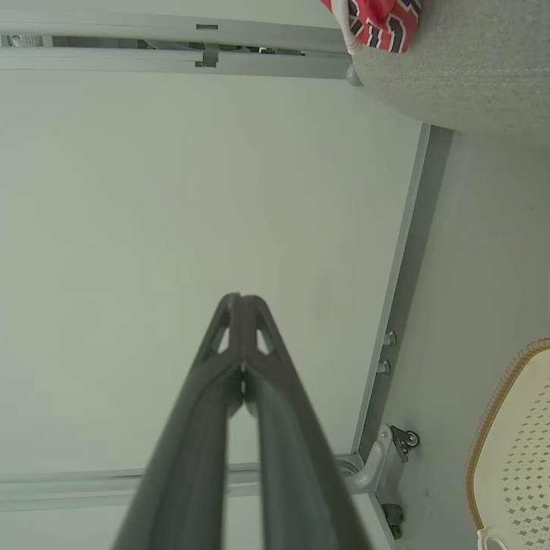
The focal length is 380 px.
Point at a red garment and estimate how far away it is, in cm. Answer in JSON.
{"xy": [384, 20], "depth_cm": 23.2}
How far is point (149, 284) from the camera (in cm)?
78.3
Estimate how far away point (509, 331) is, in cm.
58.8
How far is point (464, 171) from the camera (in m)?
0.681
